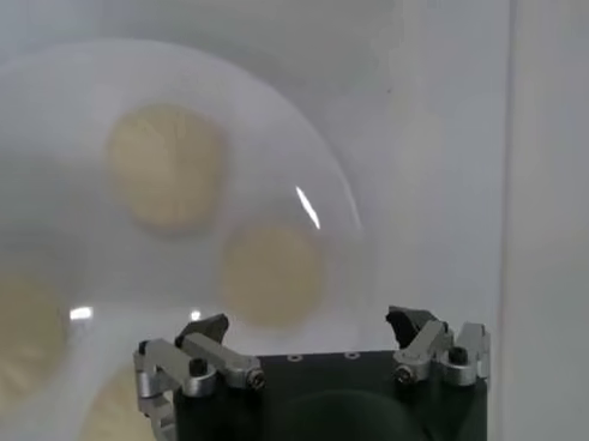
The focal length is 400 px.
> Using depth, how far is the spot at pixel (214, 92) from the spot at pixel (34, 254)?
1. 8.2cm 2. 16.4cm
2. 16.4cm
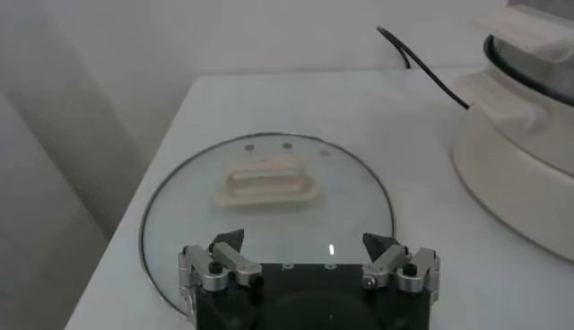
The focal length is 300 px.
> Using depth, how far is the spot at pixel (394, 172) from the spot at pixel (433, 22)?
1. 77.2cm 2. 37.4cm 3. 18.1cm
2. 37.4cm
